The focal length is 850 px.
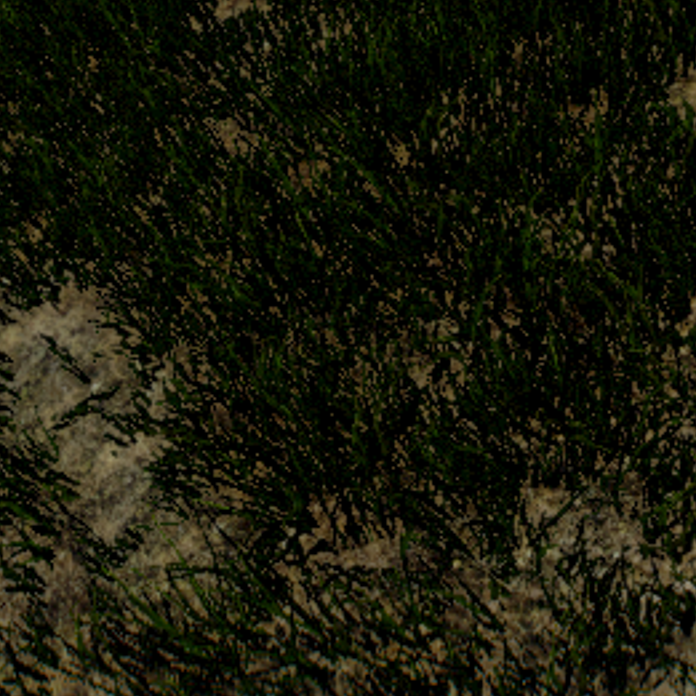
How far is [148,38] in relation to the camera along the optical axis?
5.31 meters

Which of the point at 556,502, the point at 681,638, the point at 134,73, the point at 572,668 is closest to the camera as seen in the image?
the point at 572,668

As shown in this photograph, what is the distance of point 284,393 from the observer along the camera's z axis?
325 cm

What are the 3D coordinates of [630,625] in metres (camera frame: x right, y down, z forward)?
(0.86, 0.80, 2.75)

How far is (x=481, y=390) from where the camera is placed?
10.3 ft

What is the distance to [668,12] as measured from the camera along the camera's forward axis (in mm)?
3754

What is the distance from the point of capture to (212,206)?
4.05 metres

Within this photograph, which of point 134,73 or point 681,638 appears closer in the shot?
point 681,638

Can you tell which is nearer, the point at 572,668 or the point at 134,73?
the point at 572,668

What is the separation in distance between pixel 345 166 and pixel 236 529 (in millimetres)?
1571

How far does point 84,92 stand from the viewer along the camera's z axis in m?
5.25

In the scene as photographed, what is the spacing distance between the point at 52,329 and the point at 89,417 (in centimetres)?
60

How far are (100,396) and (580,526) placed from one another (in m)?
2.12

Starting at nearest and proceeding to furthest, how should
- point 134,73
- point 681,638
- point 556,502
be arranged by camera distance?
point 681,638 < point 556,502 < point 134,73

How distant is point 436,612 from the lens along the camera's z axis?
318cm

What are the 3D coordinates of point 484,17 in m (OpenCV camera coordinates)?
(0.67, -1.64, 3.96)

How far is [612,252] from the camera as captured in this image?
3.43 meters

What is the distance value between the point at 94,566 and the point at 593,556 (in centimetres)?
198

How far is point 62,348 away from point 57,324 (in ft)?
1.22

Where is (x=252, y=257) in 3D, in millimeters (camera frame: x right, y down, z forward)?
(-437, -446, 3943)

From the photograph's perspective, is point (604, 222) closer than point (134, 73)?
Yes

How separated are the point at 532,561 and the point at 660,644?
0.44 m

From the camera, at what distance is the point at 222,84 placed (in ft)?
14.6
